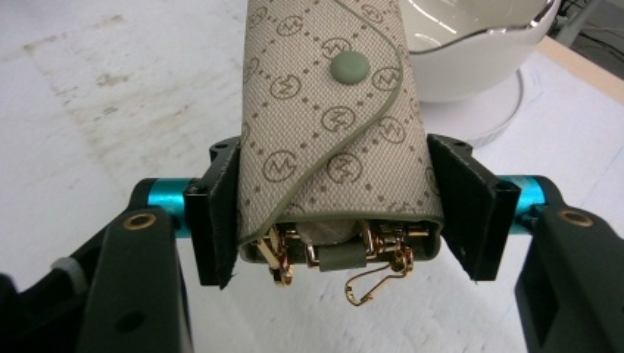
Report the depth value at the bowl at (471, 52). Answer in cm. 16.2 centimetres
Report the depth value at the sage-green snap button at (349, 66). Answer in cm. 9.1 centimetres
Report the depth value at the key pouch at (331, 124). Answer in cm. 8.9 centimetres
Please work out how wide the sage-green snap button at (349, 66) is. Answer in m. 0.011 metres
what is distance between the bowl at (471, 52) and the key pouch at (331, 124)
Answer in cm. 11.7 centimetres
